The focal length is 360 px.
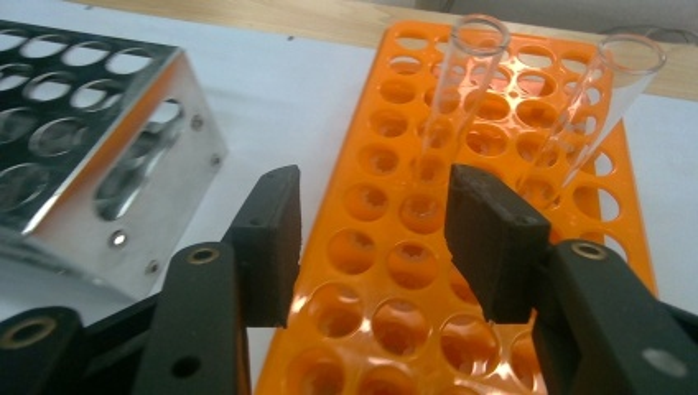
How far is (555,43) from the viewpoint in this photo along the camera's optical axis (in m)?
0.198

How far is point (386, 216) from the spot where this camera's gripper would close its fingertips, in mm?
29

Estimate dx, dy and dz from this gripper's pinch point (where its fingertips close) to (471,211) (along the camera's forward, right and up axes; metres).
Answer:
(-0.028, 0.020, 0.003)

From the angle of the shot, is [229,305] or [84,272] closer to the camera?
[229,305]

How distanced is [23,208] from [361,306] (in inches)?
4.63

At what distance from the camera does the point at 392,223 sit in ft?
0.456

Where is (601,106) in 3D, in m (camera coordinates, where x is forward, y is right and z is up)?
(0.099, 0.071, 0.025)

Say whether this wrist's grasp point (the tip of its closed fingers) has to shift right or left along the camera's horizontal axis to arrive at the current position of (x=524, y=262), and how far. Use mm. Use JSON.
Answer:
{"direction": "right", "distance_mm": 27}

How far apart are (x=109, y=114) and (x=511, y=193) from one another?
5.82 inches

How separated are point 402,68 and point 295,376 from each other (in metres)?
0.156

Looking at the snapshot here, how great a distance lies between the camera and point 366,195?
0.486 ft

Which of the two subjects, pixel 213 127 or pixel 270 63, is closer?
pixel 213 127

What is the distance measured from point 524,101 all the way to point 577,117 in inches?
2.92

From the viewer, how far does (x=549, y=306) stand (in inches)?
2.75

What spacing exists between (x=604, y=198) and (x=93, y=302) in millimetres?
238

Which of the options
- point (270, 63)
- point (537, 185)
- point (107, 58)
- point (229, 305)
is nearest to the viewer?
point (229, 305)

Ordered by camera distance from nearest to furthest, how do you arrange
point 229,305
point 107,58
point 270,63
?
point 229,305 < point 107,58 < point 270,63

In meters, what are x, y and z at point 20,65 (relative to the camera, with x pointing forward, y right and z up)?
(0.159, -0.147, 0.059)

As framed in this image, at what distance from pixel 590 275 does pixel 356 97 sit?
207 mm

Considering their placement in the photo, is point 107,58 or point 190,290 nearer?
point 190,290

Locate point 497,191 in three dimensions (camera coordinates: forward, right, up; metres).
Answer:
(0.084, 0.035, 0.001)

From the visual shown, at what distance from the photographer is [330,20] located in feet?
1.099

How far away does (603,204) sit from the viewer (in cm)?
14.1

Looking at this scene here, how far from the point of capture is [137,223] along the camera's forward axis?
160 mm

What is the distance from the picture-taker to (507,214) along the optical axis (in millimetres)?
74

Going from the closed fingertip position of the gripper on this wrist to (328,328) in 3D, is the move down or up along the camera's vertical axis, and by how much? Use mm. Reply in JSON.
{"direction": "down", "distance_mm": 37}

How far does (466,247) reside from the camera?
88 millimetres
